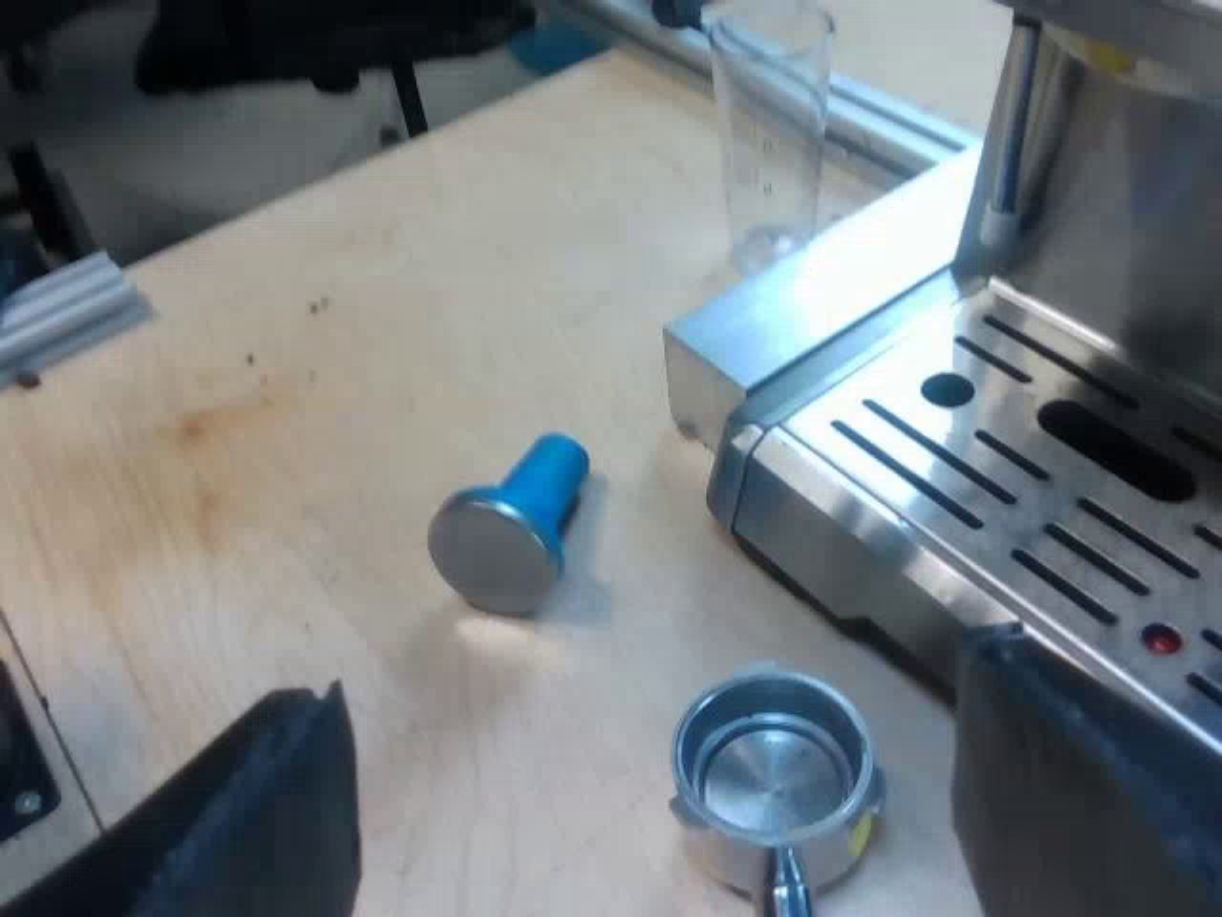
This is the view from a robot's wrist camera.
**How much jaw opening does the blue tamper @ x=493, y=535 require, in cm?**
4.1 cm

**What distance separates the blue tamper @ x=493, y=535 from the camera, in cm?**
41.2 cm

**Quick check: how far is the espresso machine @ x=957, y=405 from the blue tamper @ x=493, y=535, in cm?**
16.9 cm

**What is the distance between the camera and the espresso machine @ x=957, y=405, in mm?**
409 mm

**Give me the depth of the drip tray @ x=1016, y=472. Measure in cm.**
38.5 cm

